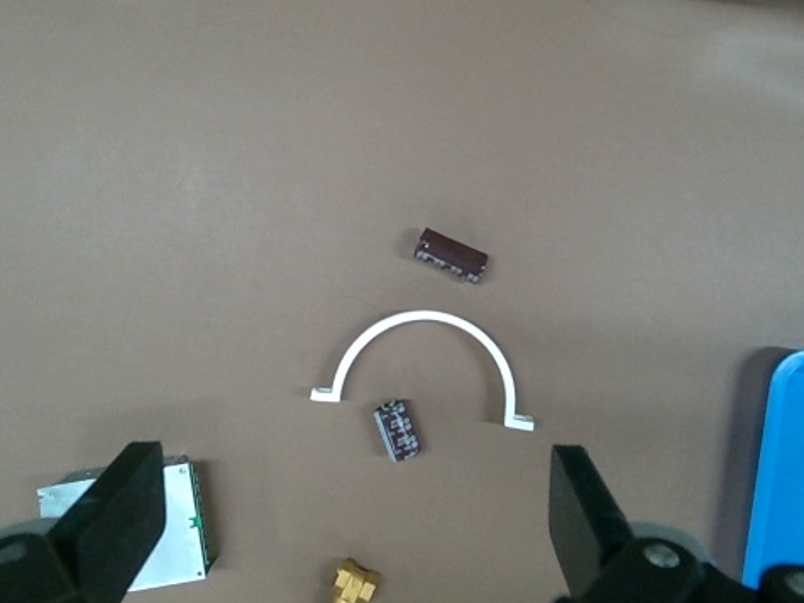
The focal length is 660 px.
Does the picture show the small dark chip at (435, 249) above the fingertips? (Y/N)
Y

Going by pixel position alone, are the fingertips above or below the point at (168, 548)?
above

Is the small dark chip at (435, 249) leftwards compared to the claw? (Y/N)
N

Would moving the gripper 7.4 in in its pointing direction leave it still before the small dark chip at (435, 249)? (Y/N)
Y

